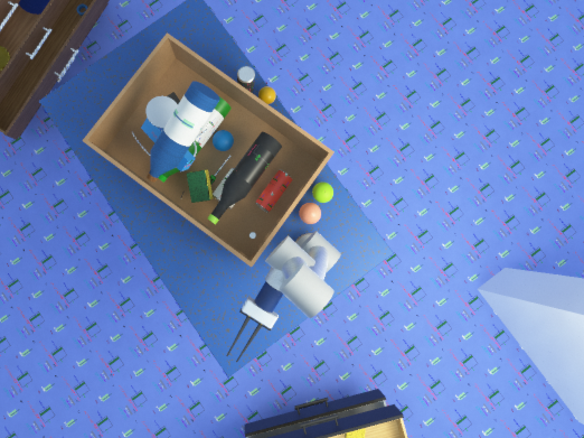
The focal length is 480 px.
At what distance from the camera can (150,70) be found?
1371mm

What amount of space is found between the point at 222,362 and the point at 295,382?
87.7cm

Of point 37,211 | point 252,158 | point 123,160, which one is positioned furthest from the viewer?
point 37,211

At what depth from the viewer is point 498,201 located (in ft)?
7.875

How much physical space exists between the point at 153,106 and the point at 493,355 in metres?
1.918

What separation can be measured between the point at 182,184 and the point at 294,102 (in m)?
1.012

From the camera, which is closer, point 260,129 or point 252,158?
point 252,158

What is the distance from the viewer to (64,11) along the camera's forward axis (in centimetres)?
196.9

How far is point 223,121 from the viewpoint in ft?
4.940

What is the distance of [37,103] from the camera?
6.320 ft

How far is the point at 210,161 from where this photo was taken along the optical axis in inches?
59.00

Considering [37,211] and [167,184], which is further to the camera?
[37,211]

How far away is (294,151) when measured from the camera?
1527 millimetres

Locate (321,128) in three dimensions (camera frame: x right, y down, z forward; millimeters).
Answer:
(142, -442, 2324)

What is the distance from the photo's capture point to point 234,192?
1.359 metres

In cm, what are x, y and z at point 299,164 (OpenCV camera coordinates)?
(2.2, -17.6, 152.7)

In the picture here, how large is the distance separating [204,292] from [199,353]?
0.858m
